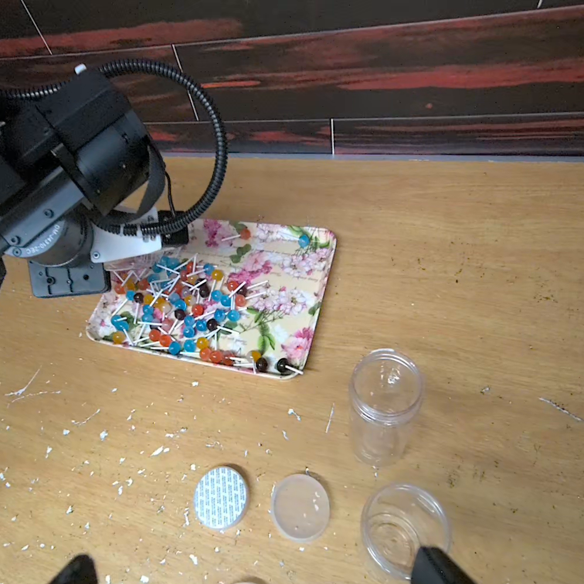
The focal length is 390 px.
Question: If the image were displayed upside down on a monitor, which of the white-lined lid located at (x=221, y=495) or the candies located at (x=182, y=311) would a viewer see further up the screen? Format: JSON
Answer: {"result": "the white-lined lid"}

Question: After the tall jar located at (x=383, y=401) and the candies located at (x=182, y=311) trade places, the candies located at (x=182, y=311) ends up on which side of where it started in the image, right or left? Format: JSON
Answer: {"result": "right"}

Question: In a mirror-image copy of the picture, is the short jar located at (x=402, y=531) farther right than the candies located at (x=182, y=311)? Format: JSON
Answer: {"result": "no"}

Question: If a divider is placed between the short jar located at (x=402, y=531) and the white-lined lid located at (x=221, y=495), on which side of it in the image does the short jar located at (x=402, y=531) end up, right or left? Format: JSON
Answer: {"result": "right"}

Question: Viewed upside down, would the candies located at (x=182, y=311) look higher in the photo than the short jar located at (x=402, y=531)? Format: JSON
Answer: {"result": "no"}

